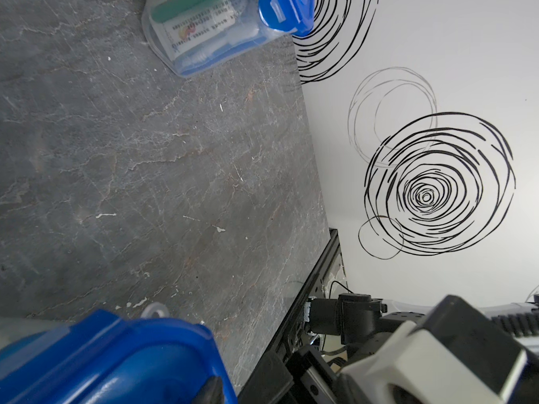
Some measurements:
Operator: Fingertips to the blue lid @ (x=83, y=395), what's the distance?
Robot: 2.3 in
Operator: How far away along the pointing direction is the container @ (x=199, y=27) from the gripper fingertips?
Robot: 8.7 in
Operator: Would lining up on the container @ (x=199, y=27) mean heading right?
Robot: No
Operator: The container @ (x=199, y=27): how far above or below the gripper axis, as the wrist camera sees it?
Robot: 5.3 in up
